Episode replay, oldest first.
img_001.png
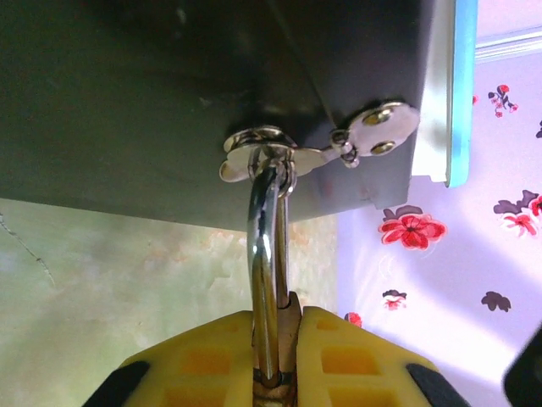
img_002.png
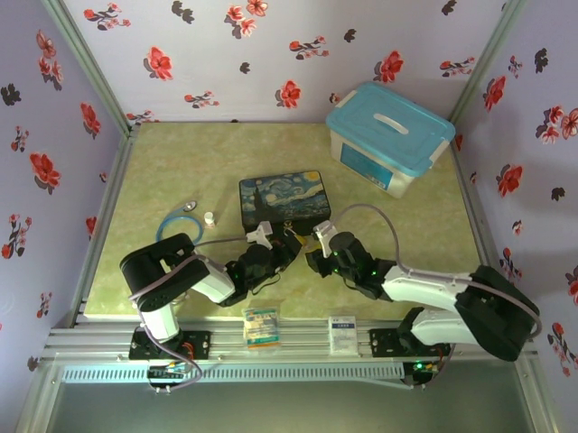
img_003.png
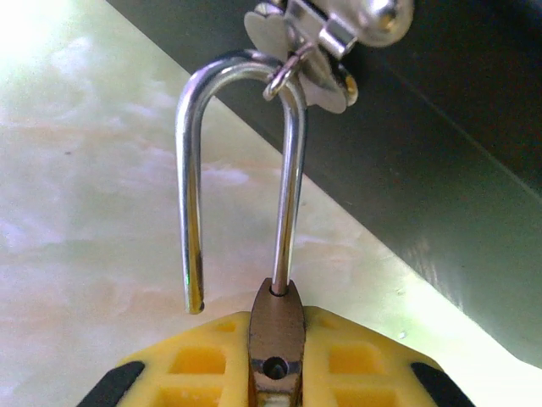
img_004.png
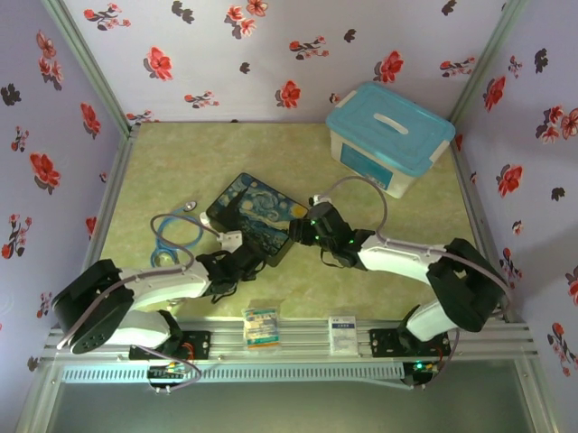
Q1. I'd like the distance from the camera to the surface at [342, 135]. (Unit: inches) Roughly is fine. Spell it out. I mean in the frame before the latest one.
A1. three inches

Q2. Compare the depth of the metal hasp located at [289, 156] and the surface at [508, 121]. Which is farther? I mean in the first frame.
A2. the surface at [508, 121]

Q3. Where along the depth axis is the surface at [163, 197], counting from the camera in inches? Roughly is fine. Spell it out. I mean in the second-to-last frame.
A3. four inches

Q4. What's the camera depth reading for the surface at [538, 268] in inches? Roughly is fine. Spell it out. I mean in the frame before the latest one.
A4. three inches

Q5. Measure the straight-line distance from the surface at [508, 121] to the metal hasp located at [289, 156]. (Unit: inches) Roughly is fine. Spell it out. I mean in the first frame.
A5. twenty-nine inches

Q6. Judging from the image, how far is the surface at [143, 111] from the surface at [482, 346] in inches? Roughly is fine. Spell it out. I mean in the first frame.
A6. twenty-six inches

